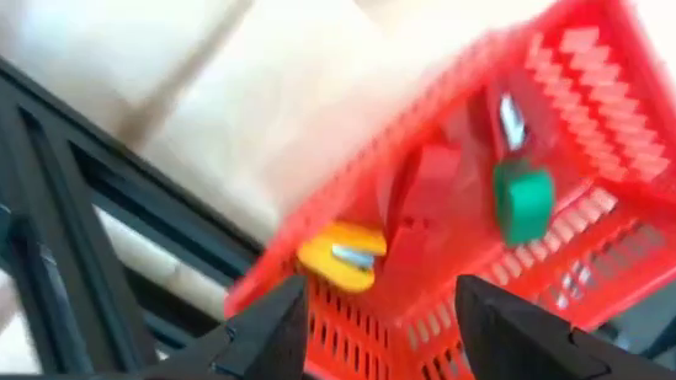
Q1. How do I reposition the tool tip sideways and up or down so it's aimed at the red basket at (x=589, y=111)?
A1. About 81mm to the right and 45mm up.

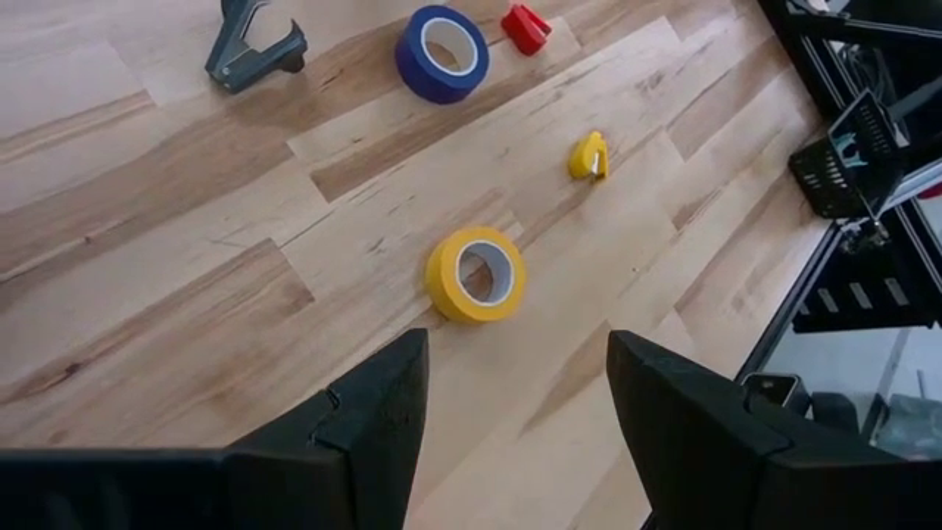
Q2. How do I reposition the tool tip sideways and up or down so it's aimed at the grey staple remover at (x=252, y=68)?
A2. About 140mm to the left and 71mm up.

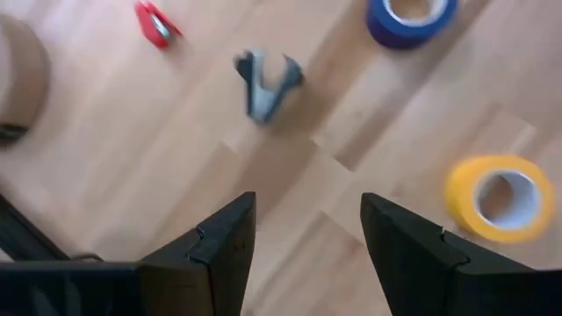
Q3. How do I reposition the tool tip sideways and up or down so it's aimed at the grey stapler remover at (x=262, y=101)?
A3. About 27mm to the left and 22mm up.

